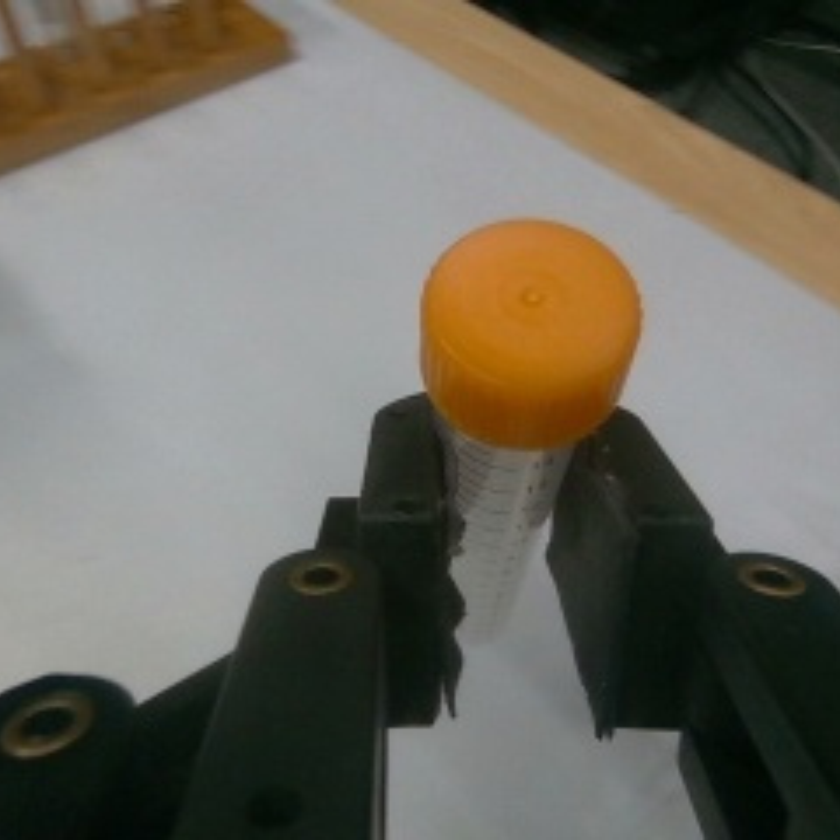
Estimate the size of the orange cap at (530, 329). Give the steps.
True span ≈ 1.8 cm
Edges: (530, 222), (530, 446)
Span in pixels = 446 - 222 = 224 px
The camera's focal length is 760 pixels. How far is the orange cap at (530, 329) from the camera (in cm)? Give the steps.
Depth = focal length · true span / span in pixels = 760 · 1.8 / 224 = 6.1 cm
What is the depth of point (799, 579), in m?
0.071
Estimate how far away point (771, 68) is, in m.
1.635
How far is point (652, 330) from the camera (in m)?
0.306
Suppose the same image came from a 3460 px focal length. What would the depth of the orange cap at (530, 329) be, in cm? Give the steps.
Depth = focal length · true span / span in pixels = 3460 · 1.8 / 224 = 27.8 cm
